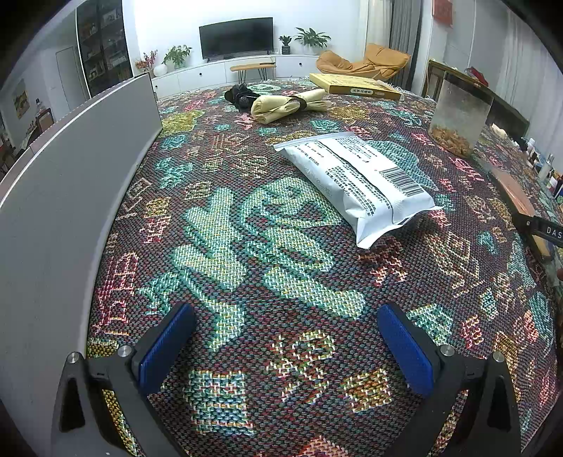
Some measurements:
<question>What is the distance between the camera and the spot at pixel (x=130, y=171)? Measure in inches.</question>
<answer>7.4 inches.</answer>
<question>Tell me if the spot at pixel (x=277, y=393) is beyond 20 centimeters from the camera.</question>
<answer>No.</answer>
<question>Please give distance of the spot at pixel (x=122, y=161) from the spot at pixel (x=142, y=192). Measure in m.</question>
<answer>0.048 meters.</answer>
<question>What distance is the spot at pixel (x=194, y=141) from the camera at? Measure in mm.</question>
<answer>232 millimeters.</answer>
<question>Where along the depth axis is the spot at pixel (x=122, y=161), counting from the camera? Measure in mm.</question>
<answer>171 millimeters.</answer>
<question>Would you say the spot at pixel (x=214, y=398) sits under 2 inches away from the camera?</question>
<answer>No.</answer>
